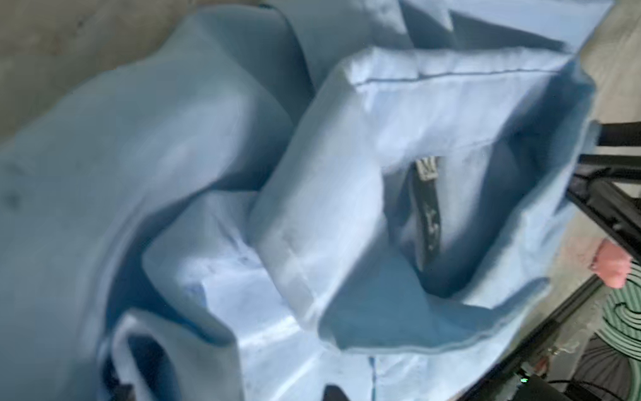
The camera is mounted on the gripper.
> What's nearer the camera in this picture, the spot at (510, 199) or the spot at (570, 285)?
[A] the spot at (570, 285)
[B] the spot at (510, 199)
B
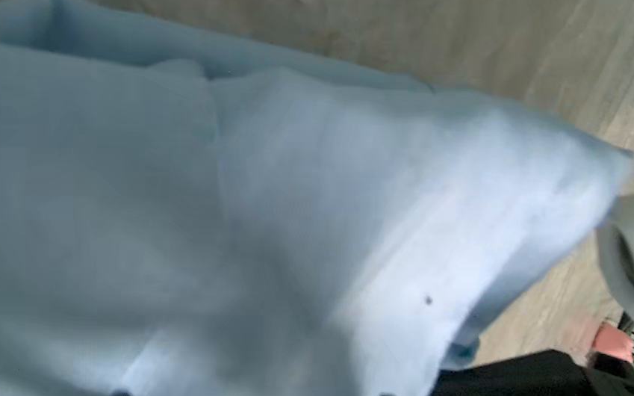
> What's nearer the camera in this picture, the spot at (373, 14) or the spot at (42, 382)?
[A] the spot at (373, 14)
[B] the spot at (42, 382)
B
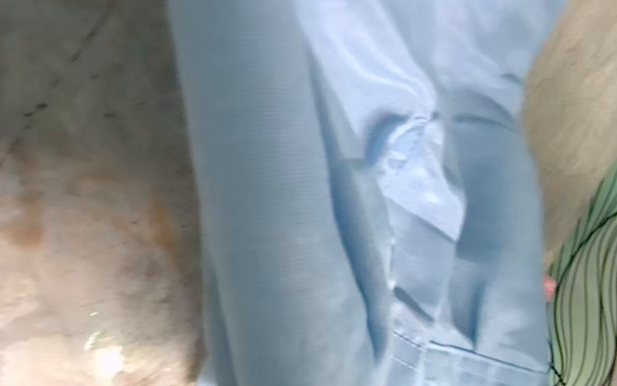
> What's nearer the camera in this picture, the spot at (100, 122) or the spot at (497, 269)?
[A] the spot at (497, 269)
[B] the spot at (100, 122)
B
